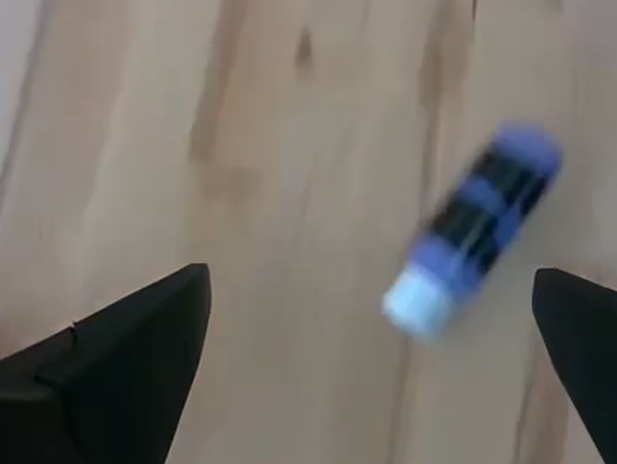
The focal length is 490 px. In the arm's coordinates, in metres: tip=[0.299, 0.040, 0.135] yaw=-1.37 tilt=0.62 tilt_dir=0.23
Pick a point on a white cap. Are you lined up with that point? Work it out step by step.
White cap: at (418, 303)
Spot straight below the gripper: (359, 315)
Gap right in the picture ≈ 0.023 m
Gap up in the picture ≈ 0.003 m
Picture right, in the arm's axes = (cos(yaw), sin(yaw)) = (cos(-1.37), sin(-1.37)) = (0.199, -0.980)
Picture up, in the arm's axes = (-sin(yaw), cos(yaw)) = (0.980, 0.199)
Move = gap right × picture right + gap up × picture up = 0.023 × (0.199, -0.980) + 0.003 × (0.980, 0.199) = (0.008, -0.022) m
New position = tip + move = (0.299, 0.040) + (0.008, -0.022) = (0.307, 0.018) m
Distance to move = √(0.008² + (-0.022)²) = 0.023 m
Lined up (within 0.02 m)? 0.023 ≥ 0.02, so no
